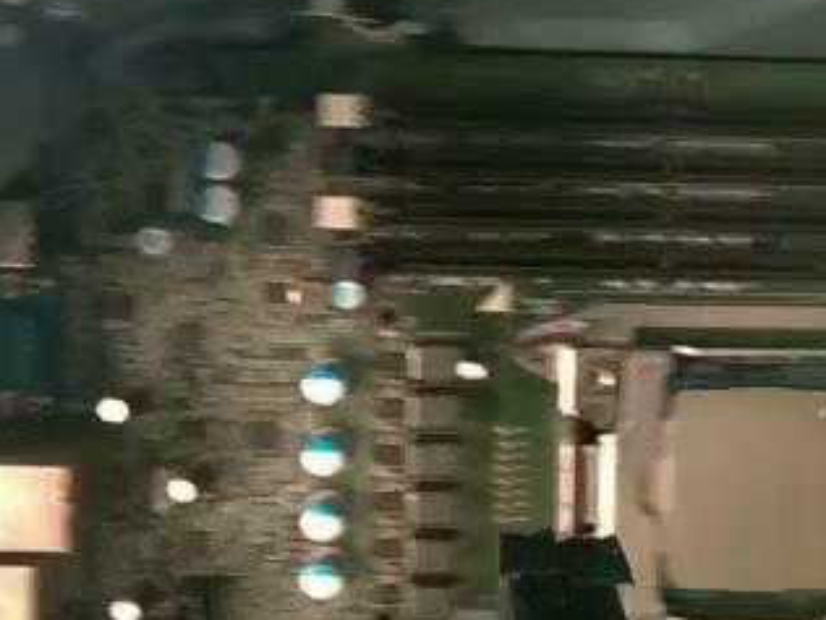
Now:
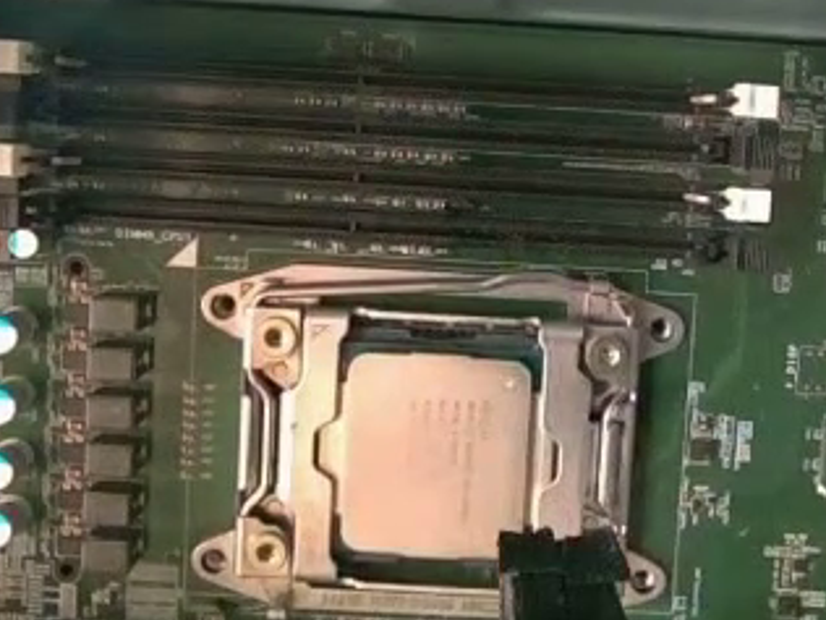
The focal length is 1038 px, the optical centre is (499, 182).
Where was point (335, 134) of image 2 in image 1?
[643, 175]
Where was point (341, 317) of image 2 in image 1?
[661, 356]
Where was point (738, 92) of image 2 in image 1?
out of view
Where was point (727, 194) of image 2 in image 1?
out of view
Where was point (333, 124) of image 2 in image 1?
[640, 165]
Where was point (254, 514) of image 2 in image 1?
hidden
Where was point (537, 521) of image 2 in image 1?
out of view
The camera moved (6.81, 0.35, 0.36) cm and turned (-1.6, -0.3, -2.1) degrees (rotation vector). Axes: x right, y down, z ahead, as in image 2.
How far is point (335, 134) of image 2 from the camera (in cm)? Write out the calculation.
Same point in image 1: (643, 175)
Lens distortion: small
Without the rotation = (643, 175) rotated by (1.6, 0.3, 2.1) degrees = (649, 151)
Parallax in x = 649 - 335 = 314 px
Pixels from centre = 649 - 499 = 150 px
Depth = (focal length * move right - pixels from centre * move ahead) / parallax = (1038 * 6.81 - 150 * 0.36) / 314 = (7068.78 - 54) / 314 = 7014.78 / 314 = 22.3 cm
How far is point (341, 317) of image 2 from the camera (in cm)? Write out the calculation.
Same point in image 1: (661, 356)
Lens distortion: small
Without the rotation = (661, 356) rotated by (1.6, 0.3, 2.1) degrees = (660, 332)
Parallax in x = 660 - 341 = 319 px
Pixels from centre = 660 - 499 = 161 px
Depth = (focal length * move right - pixels from centre * move ahead) / parallax = (1038 * 6.81 - 161 * 0.36) / 319 = (7068.78 - 57.96) / 319 = 7010.82 / 319 = 22.0 cm
